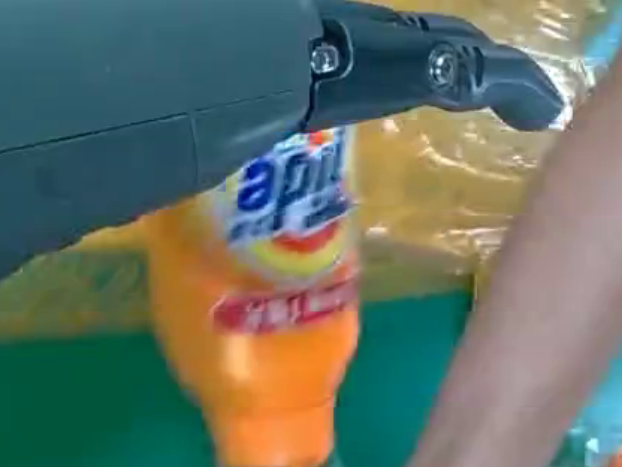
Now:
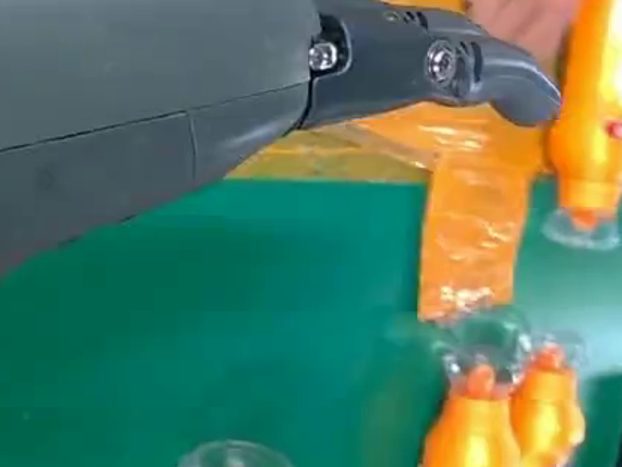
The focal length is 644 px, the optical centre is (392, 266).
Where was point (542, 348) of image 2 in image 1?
[614, 452]
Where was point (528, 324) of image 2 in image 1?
[595, 425]
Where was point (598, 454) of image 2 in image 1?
out of view
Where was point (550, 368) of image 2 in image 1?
out of view
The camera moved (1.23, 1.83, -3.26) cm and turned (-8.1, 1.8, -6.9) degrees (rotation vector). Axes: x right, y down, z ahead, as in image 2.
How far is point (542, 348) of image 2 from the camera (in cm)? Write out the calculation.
Same point in image 1: (614, 452)
Lens distortion: small
Without the rotation = (614, 452) rotated by (8.1, -1.8, 6.9) degrees = (567, 378)
Disparity in y = 378 - 348 = 30 px
Pixels from centre = 378 - 266 = 112 px
Depth = (focal length × move down - pixels from centre × move ahead) / disparity = (644 × 1.83 - 112 × (-3.26)) / 30 = (1178.52 - (-365.12)) / 30 = 1543.64 / 30 = 51.5 cm
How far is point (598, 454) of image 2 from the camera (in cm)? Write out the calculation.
Same point in image 1: out of view, so can't triangulate
Depth ≈ 65.9 cm
